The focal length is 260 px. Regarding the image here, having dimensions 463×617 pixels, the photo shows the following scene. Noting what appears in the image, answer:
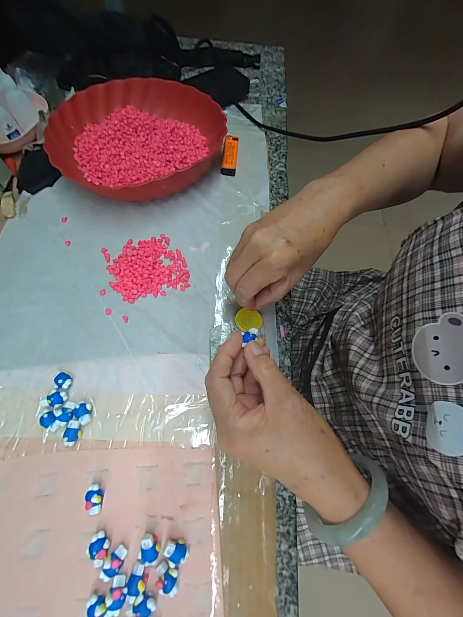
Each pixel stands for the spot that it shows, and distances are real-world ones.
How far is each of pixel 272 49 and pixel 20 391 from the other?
828 millimetres

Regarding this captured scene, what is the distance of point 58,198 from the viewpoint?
0.368 m

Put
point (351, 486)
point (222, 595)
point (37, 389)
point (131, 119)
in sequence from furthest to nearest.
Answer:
1. point (131, 119)
2. point (37, 389)
3. point (222, 595)
4. point (351, 486)

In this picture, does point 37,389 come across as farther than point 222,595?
Yes

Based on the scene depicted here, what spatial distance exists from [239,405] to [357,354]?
0.467ft

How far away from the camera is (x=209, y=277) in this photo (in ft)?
1.065

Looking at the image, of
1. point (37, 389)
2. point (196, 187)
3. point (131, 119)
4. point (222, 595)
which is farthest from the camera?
point (131, 119)

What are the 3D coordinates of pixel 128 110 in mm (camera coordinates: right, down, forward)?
(-173, -333, 430)

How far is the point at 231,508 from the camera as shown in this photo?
9.00 inches

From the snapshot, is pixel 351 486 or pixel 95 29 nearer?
pixel 351 486

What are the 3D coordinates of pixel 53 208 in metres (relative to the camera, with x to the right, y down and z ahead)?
(-0.252, -0.141, 0.362)

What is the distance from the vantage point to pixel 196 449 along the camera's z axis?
24.6 centimetres

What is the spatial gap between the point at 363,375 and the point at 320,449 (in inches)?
3.95

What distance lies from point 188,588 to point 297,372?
245 millimetres

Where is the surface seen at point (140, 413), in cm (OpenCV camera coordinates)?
(-9.1, 10.5, 25.5)

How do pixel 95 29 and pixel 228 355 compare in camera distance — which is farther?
pixel 95 29

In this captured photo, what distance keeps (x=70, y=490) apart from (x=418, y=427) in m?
0.293

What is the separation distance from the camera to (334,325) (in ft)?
1.172

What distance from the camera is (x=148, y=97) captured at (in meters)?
0.423

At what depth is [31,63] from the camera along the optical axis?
1.599 feet

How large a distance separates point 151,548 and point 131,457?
7.0 centimetres

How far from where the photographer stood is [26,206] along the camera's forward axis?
0.363m

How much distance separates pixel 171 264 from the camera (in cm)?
32.6
